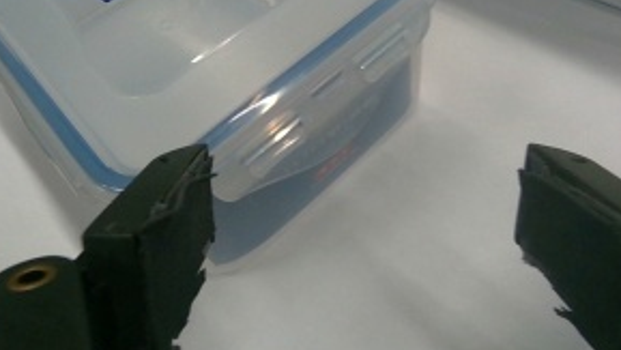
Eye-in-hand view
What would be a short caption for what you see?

Plastic container between gripper fingers

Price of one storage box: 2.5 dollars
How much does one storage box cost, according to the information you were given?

One storage box costs 2.5 dollars.

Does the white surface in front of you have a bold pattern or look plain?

The white surface looks plain, with only soft shadows on it.

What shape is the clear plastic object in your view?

It is a rectangular box shape with rounded corners.

Which has the larger distance to the camera, the spot at pixel (594, 303) or the container at pixel (183, 41)? Reply in plain English.

I'd go with the container at pixel (183, 41).

